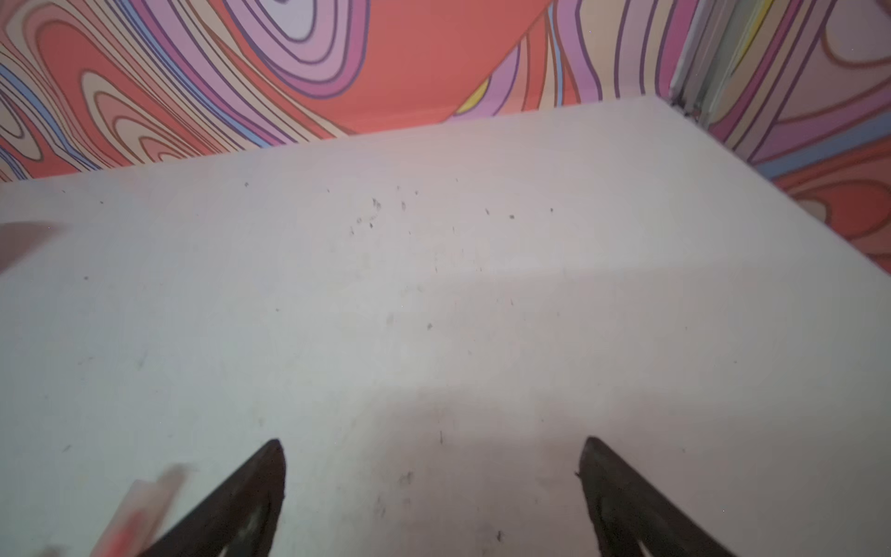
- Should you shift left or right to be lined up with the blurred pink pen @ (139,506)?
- left
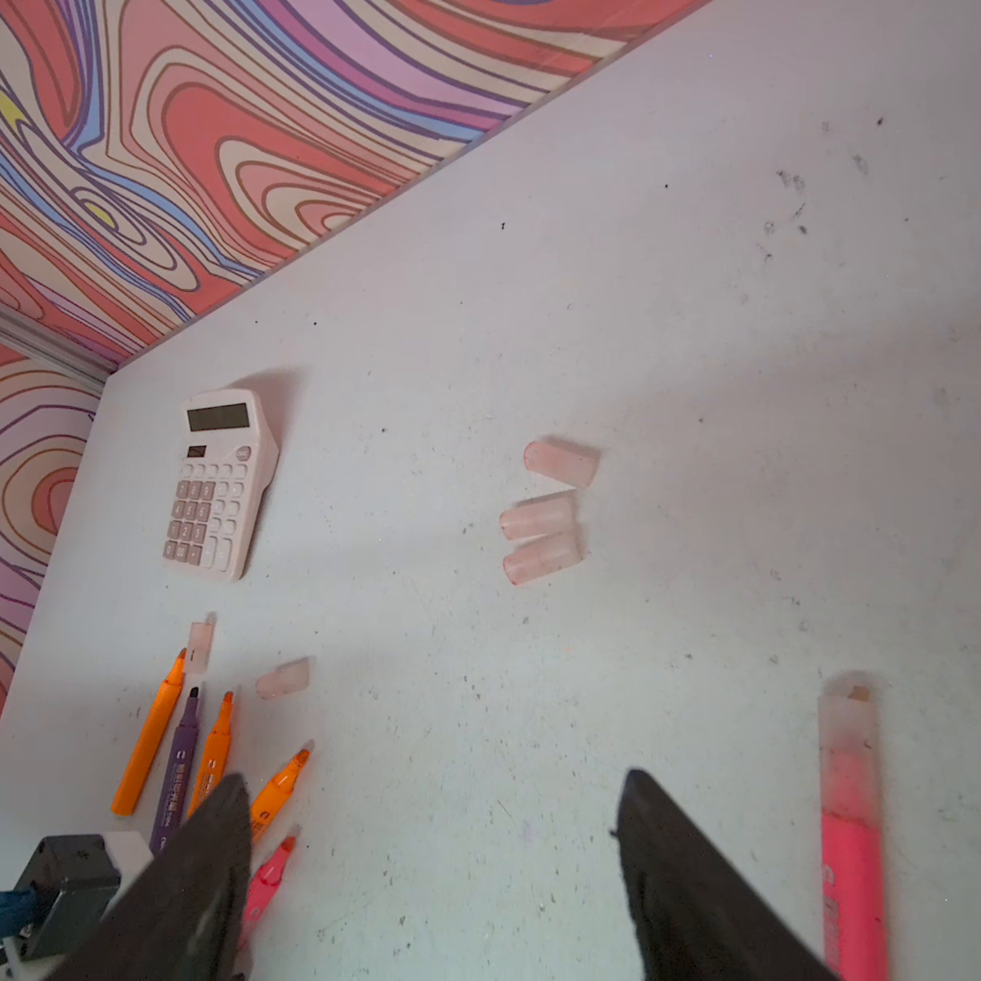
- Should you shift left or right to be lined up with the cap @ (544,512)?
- right
